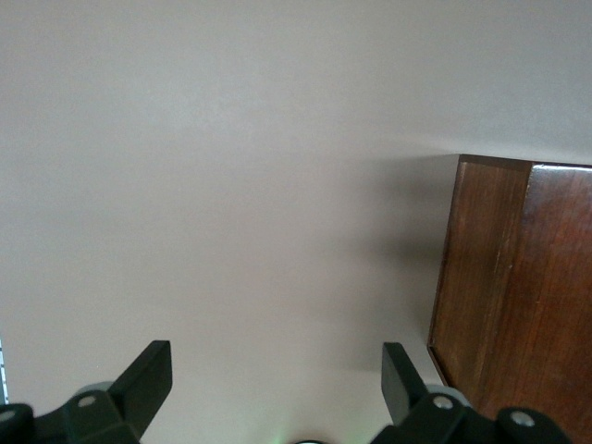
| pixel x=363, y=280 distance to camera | 0.628 meters |
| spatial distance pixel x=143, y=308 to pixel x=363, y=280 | 0.415 meters |
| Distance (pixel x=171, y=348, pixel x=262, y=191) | 0.357 meters |
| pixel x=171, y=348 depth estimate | 0.691 meters |
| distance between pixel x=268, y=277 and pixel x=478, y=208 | 0.356 meters |
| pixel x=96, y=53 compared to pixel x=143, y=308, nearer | pixel x=96, y=53 |
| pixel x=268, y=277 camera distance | 0.641 meters |
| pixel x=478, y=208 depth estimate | 0.486 meters |
